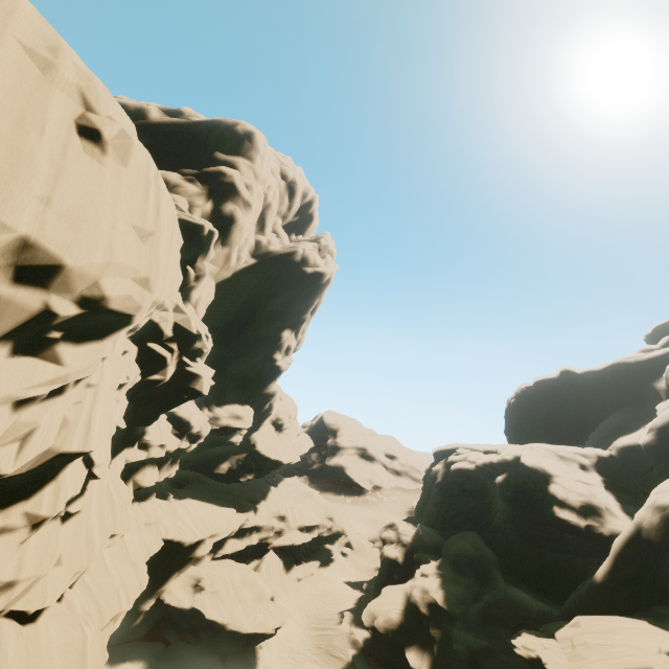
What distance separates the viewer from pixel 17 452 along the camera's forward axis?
7.01 meters

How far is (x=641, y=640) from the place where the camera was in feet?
56.0

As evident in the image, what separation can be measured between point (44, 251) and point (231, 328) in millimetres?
28184

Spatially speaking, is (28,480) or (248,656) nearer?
(28,480)

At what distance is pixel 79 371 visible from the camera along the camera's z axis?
8.14 m

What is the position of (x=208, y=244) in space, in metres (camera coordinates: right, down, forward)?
(-7.26, -5.21, 19.28)

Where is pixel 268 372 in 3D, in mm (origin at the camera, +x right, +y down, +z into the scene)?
(-8192, 4709, 41281)

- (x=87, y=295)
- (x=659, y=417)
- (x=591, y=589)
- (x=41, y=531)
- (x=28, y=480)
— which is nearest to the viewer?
(x=87, y=295)

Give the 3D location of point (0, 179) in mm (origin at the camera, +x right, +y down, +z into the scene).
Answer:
(-5842, -2715, 5852)

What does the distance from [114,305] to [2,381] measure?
2582mm

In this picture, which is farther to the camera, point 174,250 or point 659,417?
point 659,417

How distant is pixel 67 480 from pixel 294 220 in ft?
113

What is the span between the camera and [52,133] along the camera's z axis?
8023 mm

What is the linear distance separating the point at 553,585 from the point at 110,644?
3590 cm

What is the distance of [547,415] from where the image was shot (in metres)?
51.2

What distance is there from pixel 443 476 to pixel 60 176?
45612 millimetres

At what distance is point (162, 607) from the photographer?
87.5 ft

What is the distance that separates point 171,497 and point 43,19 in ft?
114

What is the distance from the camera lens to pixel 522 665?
2102 centimetres

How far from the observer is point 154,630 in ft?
84.4

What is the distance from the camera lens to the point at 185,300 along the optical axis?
21.5m

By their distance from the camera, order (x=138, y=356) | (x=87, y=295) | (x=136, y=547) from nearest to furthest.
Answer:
(x=87, y=295)
(x=138, y=356)
(x=136, y=547)

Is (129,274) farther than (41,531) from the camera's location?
No
